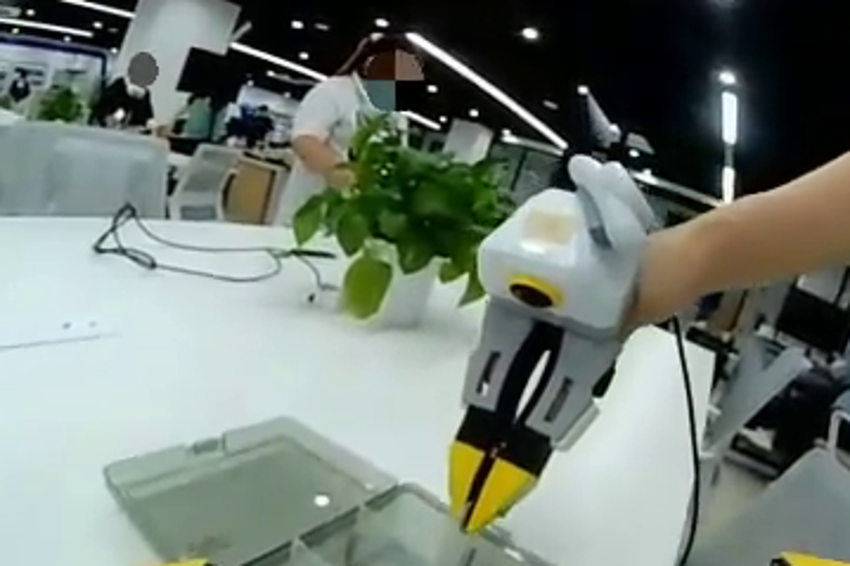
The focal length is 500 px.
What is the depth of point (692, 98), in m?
4.042
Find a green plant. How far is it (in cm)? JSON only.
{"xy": [396, 219], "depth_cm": 67.7}
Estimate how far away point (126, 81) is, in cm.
264.1
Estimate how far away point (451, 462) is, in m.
0.272
